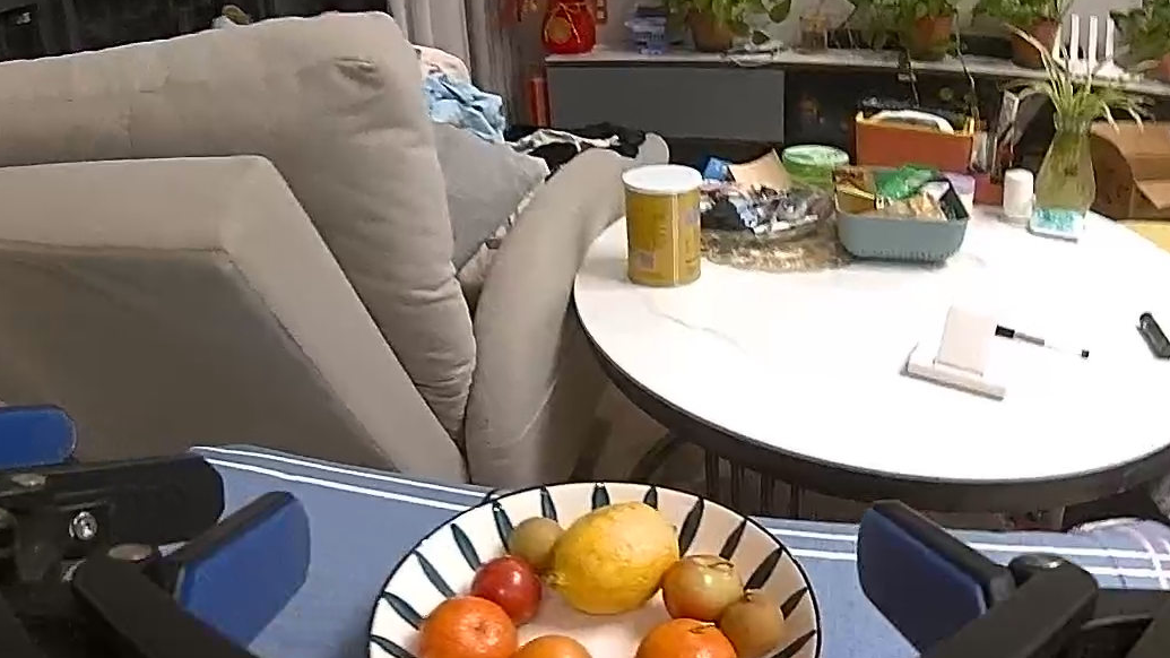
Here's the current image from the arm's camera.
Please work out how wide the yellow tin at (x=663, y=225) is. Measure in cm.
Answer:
Best guess: 8.2 centimeters.
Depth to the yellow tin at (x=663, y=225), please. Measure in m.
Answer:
Looks like 0.903 meters.
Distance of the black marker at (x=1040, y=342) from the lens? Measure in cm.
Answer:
76.1 centimeters, roughly.
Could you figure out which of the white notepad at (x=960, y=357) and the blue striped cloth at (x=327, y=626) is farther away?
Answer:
The white notepad, by depth.
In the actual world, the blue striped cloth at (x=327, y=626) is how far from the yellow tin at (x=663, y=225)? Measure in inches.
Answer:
They're about 24.8 inches apart.
